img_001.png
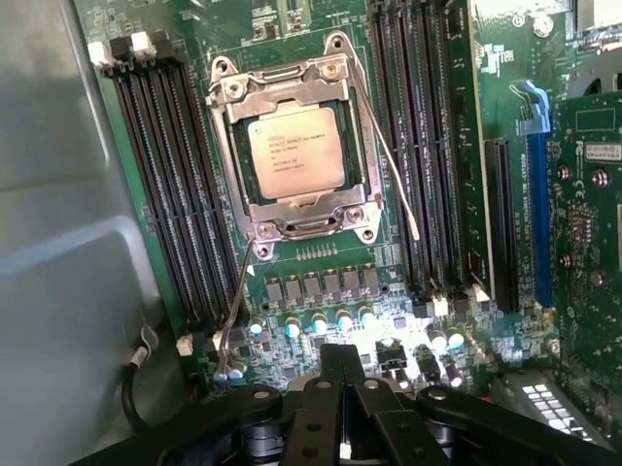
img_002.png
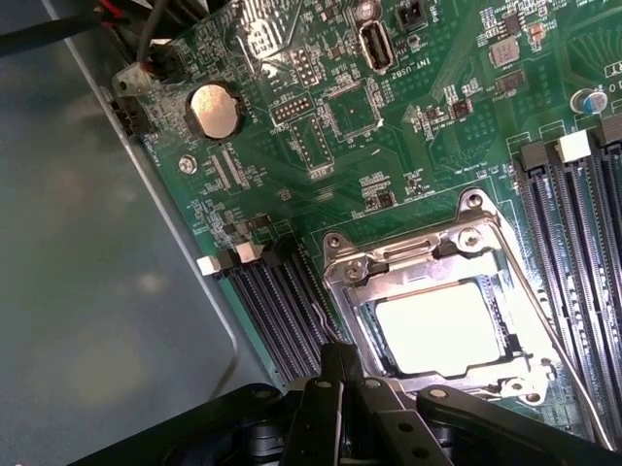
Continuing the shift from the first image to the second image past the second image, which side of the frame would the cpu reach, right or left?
Right
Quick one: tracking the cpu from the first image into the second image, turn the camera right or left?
Right
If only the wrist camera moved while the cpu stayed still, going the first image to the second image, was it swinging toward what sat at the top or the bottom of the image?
The top
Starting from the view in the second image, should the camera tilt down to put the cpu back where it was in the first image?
Yes
